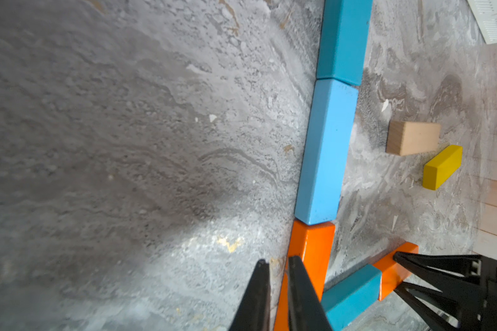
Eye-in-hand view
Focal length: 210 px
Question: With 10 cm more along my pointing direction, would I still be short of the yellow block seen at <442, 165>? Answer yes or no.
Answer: yes

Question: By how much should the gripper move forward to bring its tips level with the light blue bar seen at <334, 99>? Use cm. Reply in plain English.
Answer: Looking down the gripper's axis, the fingertips are behind the light blue bar seen at <334, 99> by 6.5 cm.

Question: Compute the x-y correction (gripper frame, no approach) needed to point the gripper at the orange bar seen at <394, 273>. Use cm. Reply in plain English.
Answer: The in-plane displacement from the gripper axis to the orange bar seen at <394, 273> amounts to 12.5 cm right and 13.4 cm down.

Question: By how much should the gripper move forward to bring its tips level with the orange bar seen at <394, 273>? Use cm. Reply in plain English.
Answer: Ignoring sideways offset, the orange bar seen at <394, 273> is ahead of the fingertips along the gripper's axis by 8.6 cm.

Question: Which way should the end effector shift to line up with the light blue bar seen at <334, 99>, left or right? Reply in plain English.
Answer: To reach the light blue bar seen at <334, 99>, the hand has to go right.

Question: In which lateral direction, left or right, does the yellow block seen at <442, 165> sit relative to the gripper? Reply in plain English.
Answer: Relative to the gripper, the yellow block seen at <442, 165> is on the right.

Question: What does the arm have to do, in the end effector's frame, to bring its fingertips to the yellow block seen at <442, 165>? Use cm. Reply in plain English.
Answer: In the end effector's frame, the offset from the fingertips to the yellow block seen at <442, 165> is 20.5 cm right, 5.5 cm down and 16.5 cm forward.

